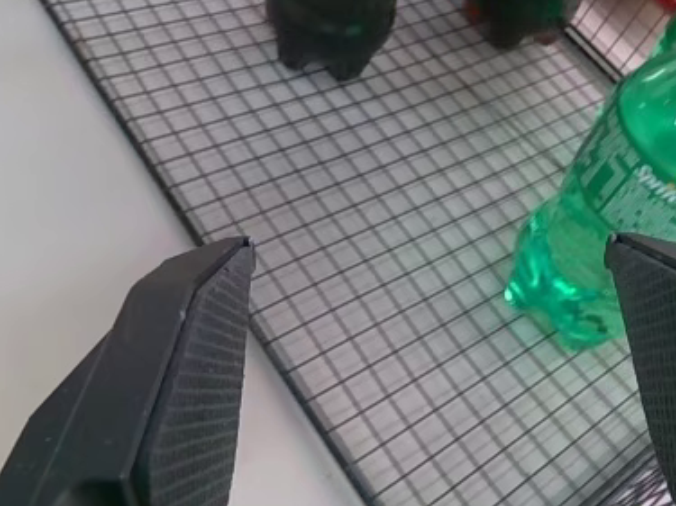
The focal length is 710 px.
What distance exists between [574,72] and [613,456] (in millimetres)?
217

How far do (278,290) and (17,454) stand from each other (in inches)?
8.24

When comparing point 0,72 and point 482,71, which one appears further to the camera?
point 482,71

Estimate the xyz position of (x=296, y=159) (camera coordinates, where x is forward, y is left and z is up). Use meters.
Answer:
(0.309, 0.017, 0.041)

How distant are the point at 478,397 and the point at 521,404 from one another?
18mm

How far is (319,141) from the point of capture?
0.318 meters

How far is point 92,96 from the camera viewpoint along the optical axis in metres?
0.300

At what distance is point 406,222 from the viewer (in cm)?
30.5

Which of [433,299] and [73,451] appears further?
[433,299]

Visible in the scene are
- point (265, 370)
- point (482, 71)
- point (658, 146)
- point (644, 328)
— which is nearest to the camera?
point (644, 328)

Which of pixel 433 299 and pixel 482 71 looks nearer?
pixel 433 299

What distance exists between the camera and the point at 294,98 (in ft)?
1.082

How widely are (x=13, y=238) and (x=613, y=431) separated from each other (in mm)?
236

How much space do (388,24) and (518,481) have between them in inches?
8.04

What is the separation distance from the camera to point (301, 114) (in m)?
0.325

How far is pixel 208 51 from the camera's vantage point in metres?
0.331

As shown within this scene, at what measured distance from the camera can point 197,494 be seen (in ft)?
0.244

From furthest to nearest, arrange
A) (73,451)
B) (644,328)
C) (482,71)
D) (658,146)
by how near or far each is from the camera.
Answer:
(482,71) > (658,146) > (644,328) > (73,451)

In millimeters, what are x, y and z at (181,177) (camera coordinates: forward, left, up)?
(289, 63, 31)

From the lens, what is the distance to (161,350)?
71 mm

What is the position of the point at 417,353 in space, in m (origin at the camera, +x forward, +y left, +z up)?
(0.273, -0.031, -0.038)

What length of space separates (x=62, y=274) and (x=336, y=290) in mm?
100

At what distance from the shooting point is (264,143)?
1.018ft
